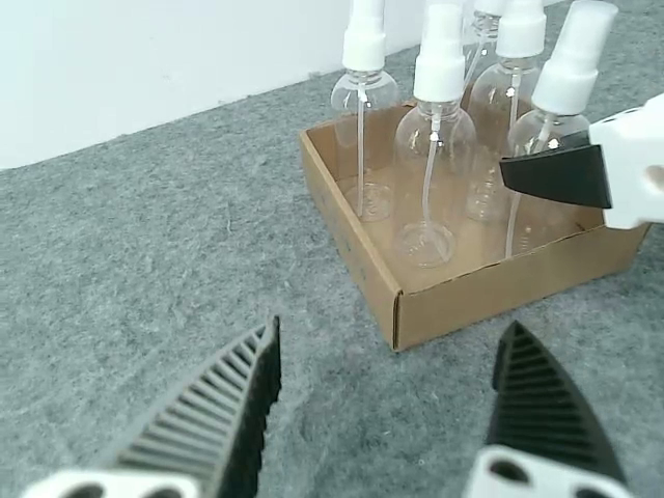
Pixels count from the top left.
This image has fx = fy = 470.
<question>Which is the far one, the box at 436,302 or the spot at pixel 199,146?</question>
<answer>spot at pixel 199,146</answer>
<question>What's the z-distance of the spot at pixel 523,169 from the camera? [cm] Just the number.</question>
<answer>20.3</answer>
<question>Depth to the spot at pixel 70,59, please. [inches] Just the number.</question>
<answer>14.3</answer>
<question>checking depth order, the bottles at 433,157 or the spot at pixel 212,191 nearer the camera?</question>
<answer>bottles at 433,157</answer>
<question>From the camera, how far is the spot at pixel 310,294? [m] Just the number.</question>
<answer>0.260</answer>
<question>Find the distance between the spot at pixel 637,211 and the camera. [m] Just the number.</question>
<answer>0.162</answer>
